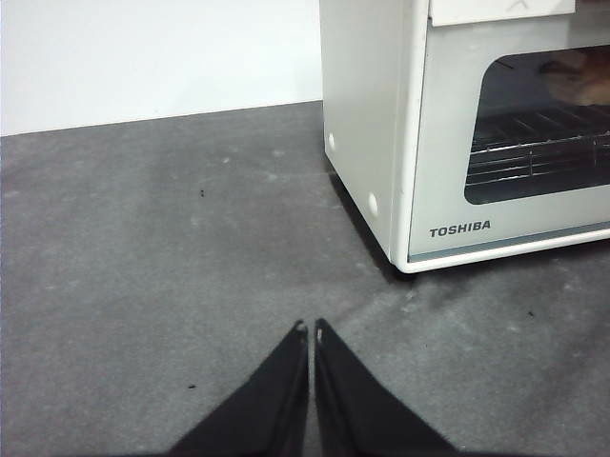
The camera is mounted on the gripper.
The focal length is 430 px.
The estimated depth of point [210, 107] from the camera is 678 millimeters.
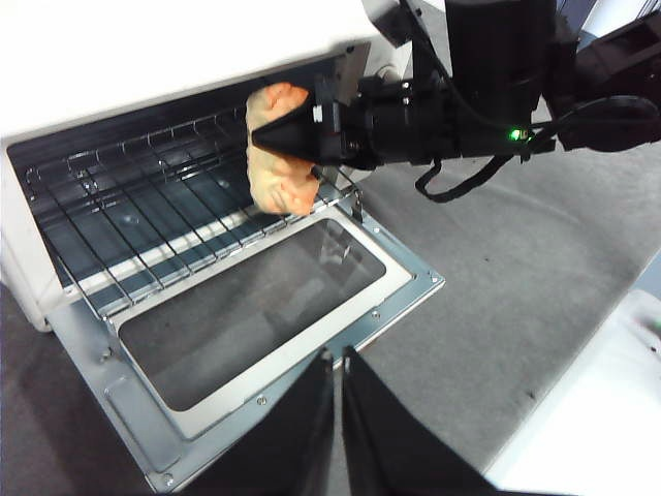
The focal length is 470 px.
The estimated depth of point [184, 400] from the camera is 364 millimeters.
